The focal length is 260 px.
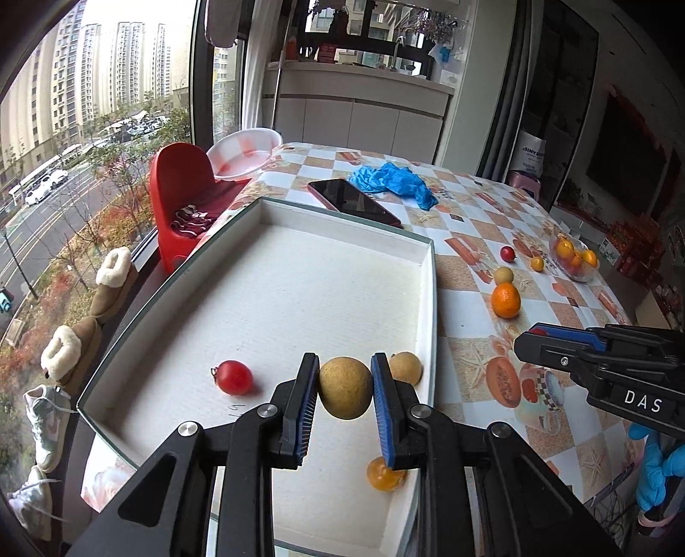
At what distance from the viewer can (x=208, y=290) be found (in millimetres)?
222

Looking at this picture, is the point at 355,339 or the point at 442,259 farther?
the point at 442,259

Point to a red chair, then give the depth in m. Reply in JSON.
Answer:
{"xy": [180, 193], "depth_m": 0.735}

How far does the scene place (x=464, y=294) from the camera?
10.90 inches

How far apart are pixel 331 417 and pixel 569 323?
0.339 metres

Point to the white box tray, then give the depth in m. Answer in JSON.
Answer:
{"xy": [428, 300], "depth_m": 0.228}

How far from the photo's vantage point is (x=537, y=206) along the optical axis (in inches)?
23.43

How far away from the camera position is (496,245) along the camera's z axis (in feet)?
1.232

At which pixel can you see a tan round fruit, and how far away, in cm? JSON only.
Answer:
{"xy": [346, 388], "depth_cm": 10.0}

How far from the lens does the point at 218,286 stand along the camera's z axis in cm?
22.8

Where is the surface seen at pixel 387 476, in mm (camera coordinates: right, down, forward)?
(24, 105, 123)

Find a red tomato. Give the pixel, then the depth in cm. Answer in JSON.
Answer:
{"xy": [233, 377], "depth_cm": 14.8}

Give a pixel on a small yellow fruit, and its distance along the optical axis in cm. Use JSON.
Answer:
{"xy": [381, 474], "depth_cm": 12.4}

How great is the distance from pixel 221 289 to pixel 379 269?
0.163m

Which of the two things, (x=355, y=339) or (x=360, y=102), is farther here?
(x=360, y=102)

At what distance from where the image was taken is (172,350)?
172 millimetres

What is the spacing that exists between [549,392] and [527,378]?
0.111 feet

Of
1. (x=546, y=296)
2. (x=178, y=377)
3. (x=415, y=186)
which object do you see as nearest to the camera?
(x=178, y=377)

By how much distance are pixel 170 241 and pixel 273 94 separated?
1155 millimetres

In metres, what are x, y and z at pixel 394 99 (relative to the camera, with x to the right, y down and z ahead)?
(0.296, -1.172, 1.269)

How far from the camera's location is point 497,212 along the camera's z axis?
489 mm

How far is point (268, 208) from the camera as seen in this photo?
300 millimetres
